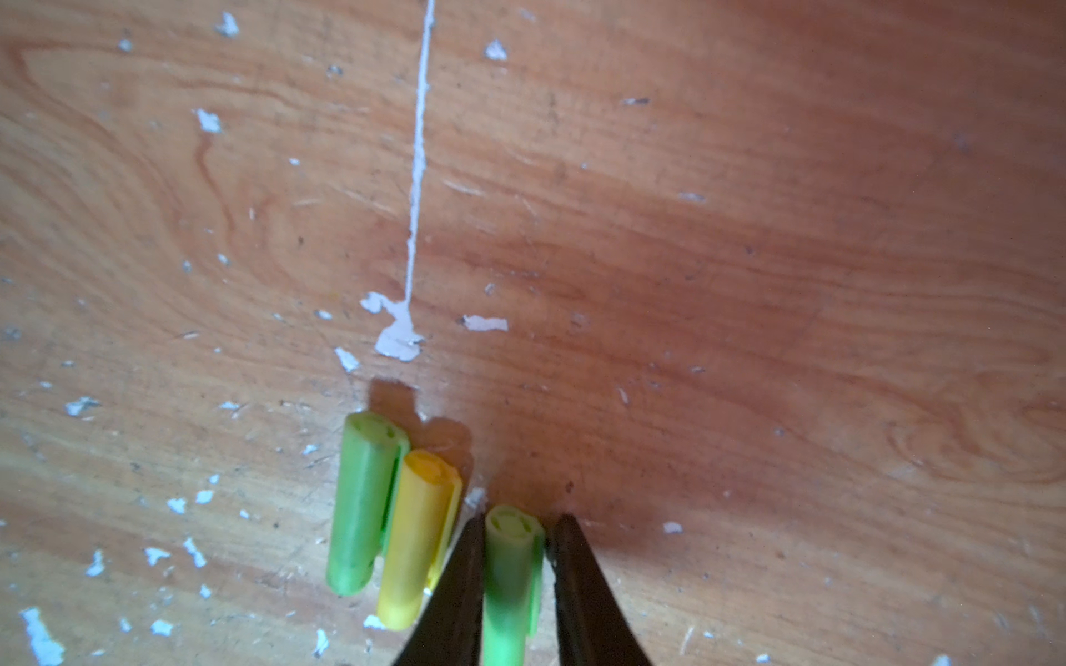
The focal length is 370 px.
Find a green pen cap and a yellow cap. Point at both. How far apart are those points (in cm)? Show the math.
Green pen cap: at (375, 445), depth ≈ 8.3 cm
Yellow cap: at (431, 484), depth ≈ 8.3 cm
Gap in the image plane ≈ 1.5 cm
Depth gap = 8.3 - 8.3 = 0.0 cm
Distance = √(gap in the image plane² + depth gap²) = √(1.5² + 0.0²) = 1.5 cm
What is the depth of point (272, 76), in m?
0.08
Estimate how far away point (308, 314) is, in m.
0.09
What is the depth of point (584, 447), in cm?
9.2
